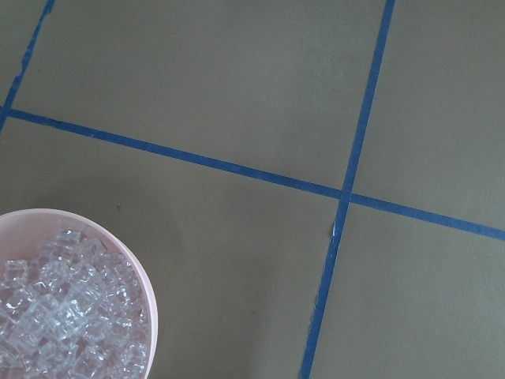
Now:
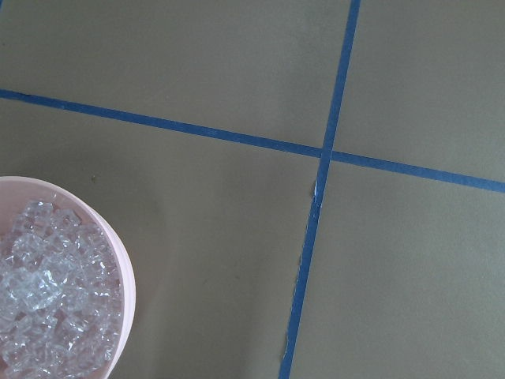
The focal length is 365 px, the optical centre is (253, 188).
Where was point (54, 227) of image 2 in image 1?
[81, 255]
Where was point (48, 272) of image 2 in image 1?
[74, 301]
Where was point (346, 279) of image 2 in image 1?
[360, 321]
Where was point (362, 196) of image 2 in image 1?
[379, 239]
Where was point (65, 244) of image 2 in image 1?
[91, 273]
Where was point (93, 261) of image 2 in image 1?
[117, 292]
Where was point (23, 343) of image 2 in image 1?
[45, 370]
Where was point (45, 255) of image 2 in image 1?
[71, 283]
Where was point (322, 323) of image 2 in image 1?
[335, 362]
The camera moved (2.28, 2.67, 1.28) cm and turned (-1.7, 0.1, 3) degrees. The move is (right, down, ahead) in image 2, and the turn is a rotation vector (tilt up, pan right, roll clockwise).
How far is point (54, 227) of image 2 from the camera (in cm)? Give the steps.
In image 1: (81, 255)
Lens distortion: small
Corrected for the turn = (81, 255) rotated by (1.7, -0.1, -3) degrees = (85, 253)
Parallax in x = 85 - 54 = 31 px
Pixels from centre = 85 - 253 = -168 px
Depth = (focal length * move right - pixels from centre * move ahead) / parallax = (365 * 2.28 - (-168) * 1.28) / 31 = (832.2 - (-215.04)) / 31 = 1047.24 / 31 = 33.8 cm
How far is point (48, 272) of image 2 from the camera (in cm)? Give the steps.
In image 1: (74, 301)
Lens distortion: small
Corrected for the turn = (74, 301) rotated by (1.7, -0.1, -3) degrees = (81, 298)
Parallax in x = 81 - 48 = 33 px
Pixels from centre = 81 - 253 = -172 px
Depth = (focal length * move right - pixels from centre * move ahead) / parallax = (365 * 2.28 - (-172) * 1.28) / 33 = (832.2 - (-220.16)) / 33 = 1052.36 / 33 = 31.9 cm
